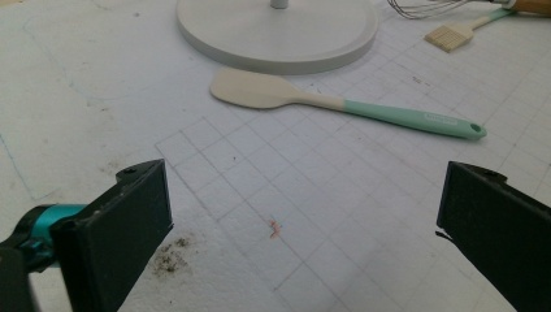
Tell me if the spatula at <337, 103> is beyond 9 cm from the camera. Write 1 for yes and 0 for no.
1
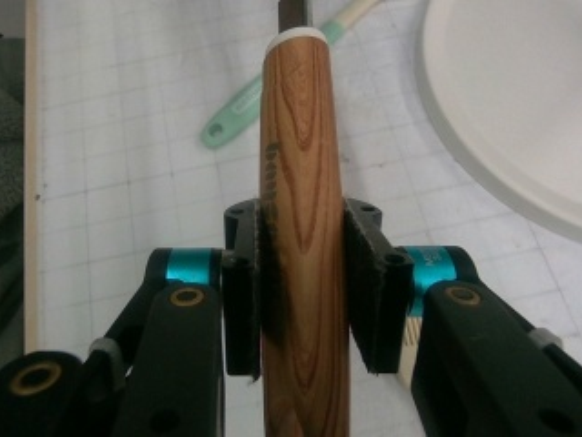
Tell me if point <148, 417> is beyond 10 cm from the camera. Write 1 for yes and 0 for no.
0
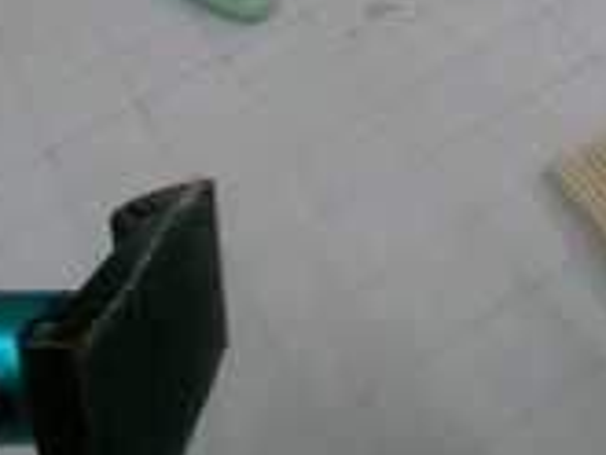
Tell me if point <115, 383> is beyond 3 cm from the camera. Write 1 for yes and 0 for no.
1
